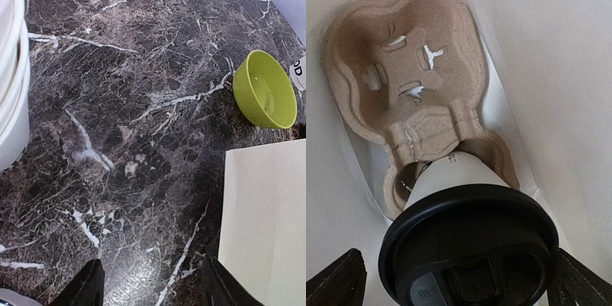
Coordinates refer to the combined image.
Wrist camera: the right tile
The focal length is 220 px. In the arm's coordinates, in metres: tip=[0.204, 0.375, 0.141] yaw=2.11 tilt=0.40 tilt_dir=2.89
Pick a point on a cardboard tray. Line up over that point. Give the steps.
Cardboard tray: at (407, 83)
Spot straight below the gripper: (455, 264)
Error right in the image ≈ -0.010 m
Error up in the image ≈ 0.098 m
Image right, in the arm's axes = (cos(yaw), sin(yaw)) = (cos(2.11), sin(2.11)) = (-0.513, 0.858)
Image up, in the arm's axes = (-sin(yaw), cos(yaw)) = (-0.858, -0.513)
Move = error right × image right + error up × image up = -0.010 × (-0.513, 0.858) + 0.098 × (-0.858, -0.513) = (-0.079, -0.059) m
Target = tip + move = (0.204, 0.375) + (-0.079, -0.059) = (0.125, 0.316) m
Length of the move = √((-0.079)² + (-0.059)²) = 0.099 m
Lined up to begin with (within 0.02 m)? 0.099 ≥ 0.02, so no
